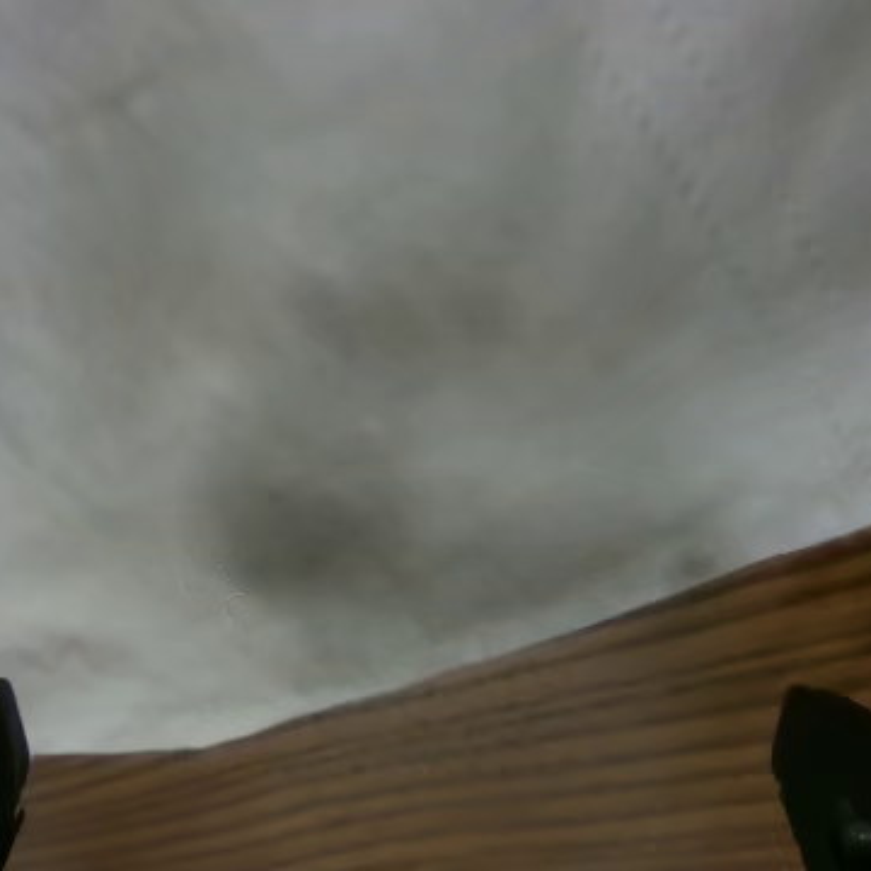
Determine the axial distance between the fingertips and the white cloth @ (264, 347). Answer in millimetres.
19 millimetres
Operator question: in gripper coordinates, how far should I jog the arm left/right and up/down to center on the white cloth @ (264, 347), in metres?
Left: 0.018 metres and up: 0.041 metres
